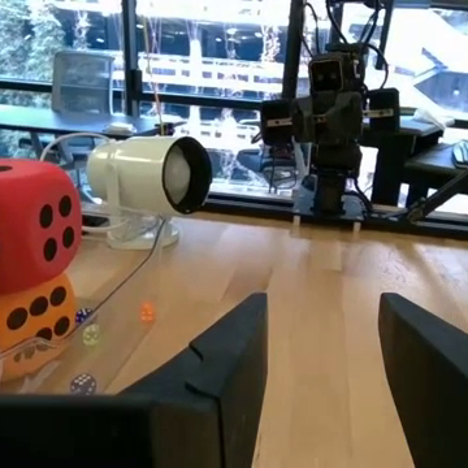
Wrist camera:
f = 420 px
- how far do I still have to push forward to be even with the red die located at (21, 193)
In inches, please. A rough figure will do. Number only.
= 7
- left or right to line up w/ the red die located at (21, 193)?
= left
